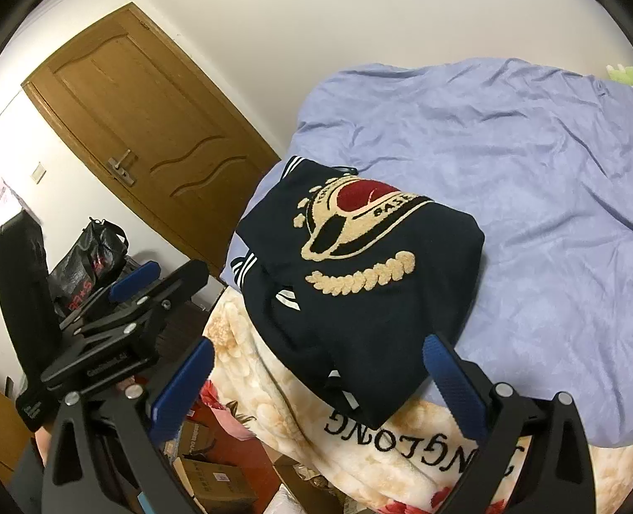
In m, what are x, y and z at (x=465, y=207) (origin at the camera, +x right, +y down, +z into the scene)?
(0.207, -0.071, 0.312)

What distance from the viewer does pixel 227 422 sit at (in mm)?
462

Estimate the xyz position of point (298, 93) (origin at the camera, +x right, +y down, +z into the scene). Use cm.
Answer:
(-9.3, -83.6, 112.3)

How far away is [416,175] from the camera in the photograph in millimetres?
408

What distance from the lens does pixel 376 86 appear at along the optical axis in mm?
601

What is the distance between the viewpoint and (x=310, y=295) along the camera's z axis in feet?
1.022

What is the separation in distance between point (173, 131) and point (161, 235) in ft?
1.787

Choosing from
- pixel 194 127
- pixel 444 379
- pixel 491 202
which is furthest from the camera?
pixel 194 127

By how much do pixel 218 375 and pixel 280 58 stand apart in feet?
4.272

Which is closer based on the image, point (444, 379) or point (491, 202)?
point (444, 379)

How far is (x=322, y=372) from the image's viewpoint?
27.1 cm

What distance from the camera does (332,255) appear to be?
0.337 metres

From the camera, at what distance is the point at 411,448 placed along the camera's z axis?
0.229 m

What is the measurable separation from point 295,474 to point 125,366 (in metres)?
0.663

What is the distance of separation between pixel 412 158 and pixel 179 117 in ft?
4.018

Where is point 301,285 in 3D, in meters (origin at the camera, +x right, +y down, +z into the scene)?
(-0.019, 0.036, 0.326)

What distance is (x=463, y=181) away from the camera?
0.335 meters

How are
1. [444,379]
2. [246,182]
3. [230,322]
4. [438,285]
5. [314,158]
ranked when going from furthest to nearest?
1. [246,182]
2. [314,158]
3. [230,322]
4. [438,285]
5. [444,379]

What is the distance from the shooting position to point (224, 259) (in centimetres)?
137.3

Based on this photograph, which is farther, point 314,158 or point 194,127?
point 194,127

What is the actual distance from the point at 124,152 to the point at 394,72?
118.3 centimetres

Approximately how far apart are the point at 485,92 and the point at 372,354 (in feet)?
1.779

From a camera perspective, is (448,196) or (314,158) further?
(314,158)
